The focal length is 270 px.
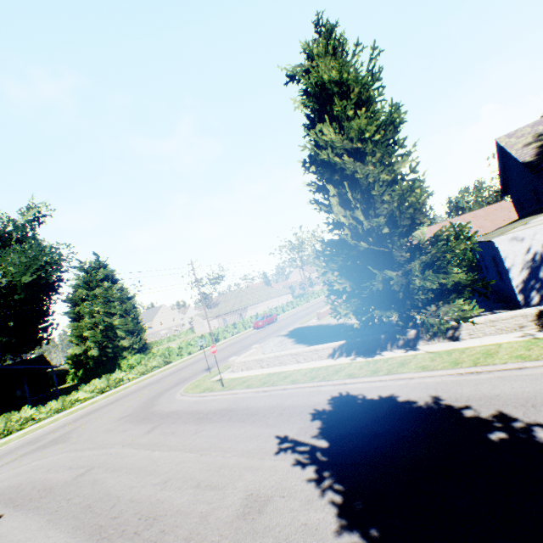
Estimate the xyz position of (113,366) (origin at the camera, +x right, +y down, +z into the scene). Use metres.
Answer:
(-23.00, 13.75, 39.47)

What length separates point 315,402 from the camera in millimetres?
9578

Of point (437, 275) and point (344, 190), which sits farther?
point (344, 190)

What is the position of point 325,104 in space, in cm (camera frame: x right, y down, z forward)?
(262, -810, 1319)

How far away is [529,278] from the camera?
12273 mm

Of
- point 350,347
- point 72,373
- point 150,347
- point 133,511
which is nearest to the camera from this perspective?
point 133,511

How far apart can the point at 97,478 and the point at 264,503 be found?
6.88 m

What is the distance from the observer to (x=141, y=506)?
6.77 m

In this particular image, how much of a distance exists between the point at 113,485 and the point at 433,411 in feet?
30.9

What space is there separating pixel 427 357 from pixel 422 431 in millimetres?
4559

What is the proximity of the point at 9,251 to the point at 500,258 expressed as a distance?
35214mm

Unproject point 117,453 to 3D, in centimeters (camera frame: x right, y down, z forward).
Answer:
(-595, 703, 1049)

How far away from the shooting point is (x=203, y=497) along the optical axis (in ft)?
20.9

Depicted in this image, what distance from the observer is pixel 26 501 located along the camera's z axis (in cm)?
888

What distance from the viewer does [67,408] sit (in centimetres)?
2222

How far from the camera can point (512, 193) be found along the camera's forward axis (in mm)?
26047

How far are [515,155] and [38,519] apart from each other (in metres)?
32.9

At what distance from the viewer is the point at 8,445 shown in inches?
664

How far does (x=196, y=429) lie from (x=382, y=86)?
15786 mm

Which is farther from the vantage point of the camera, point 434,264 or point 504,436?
point 434,264

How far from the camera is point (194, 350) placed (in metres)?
33.9

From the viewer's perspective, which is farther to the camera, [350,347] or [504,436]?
[350,347]

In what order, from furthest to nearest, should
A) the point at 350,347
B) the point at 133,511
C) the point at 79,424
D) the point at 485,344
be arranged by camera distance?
the point at 79,424, the point at 350,347, the point at 485,344, the point at 133,511
